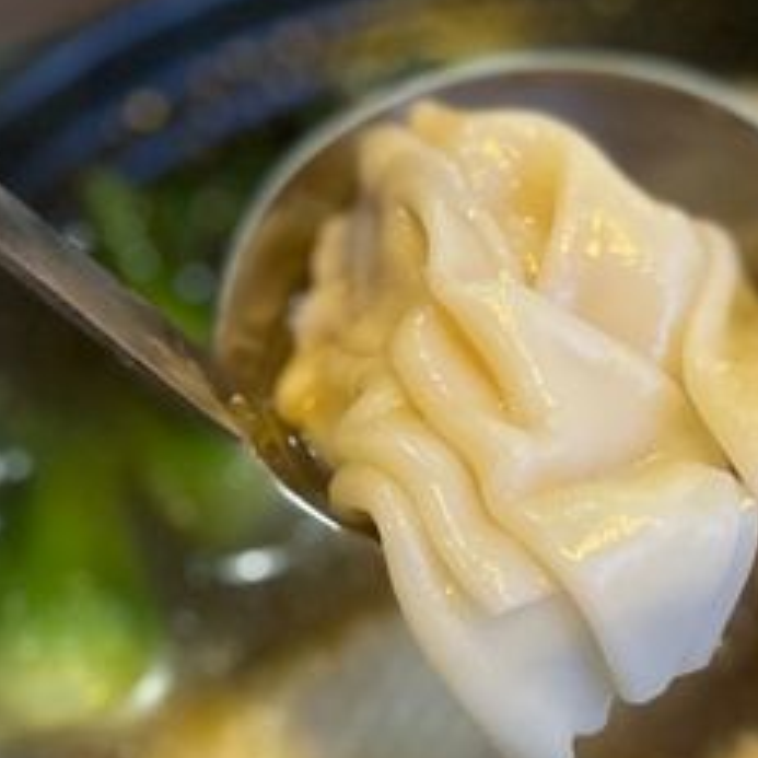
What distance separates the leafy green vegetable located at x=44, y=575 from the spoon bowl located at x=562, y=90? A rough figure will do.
8 centimetres
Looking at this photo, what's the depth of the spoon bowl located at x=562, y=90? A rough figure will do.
36 centimetres
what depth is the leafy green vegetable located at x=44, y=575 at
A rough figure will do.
35 centimetres
